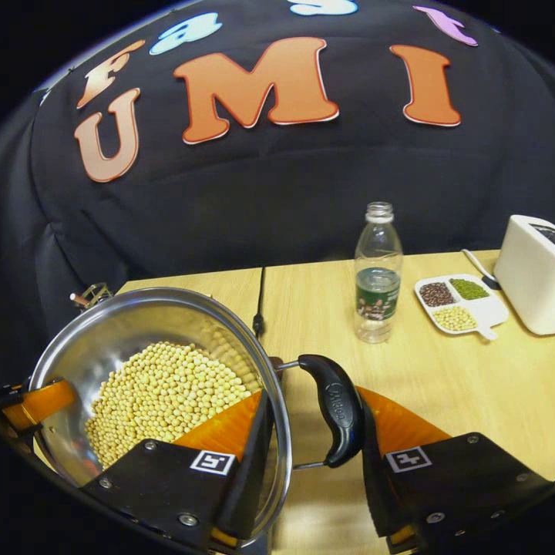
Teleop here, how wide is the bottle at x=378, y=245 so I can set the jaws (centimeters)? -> 5.3
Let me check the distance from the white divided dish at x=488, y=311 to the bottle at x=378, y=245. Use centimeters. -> 26.9
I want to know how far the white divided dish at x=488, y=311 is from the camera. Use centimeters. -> 33.5
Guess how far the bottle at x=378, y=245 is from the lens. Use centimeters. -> 25.0
